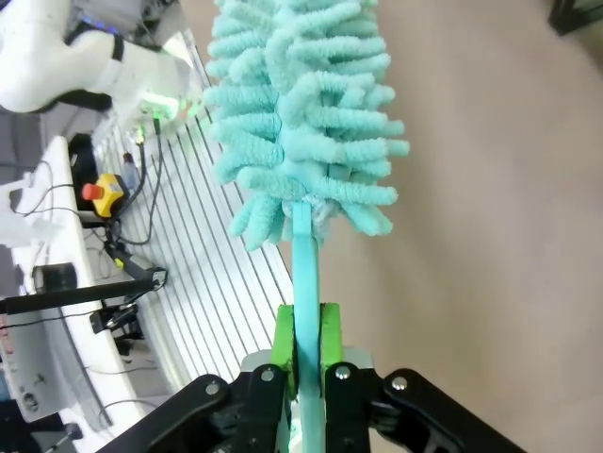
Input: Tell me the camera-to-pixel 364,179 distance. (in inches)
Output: 4.5
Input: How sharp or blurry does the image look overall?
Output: Slightly soft and blurry
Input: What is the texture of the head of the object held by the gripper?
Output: It is fluffy, with many soft, finger-like strands.
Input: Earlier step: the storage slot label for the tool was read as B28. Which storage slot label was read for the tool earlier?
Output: The storage slot label was B28.
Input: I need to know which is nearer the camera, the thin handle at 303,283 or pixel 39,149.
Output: thin handle at 303,283
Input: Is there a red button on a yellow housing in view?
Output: Yes, a red button on a yellow housing is on the left side.
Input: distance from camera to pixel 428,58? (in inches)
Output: 12.6
